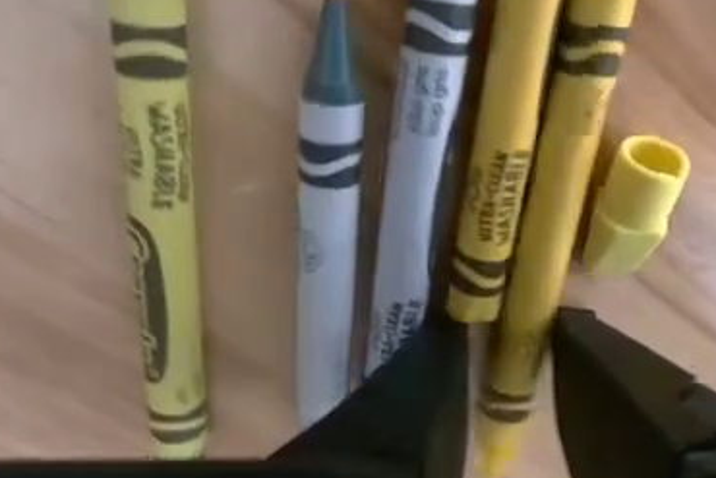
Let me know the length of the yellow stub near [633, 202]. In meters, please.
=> 0.022 meters
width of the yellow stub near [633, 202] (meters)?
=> 0.011 meters
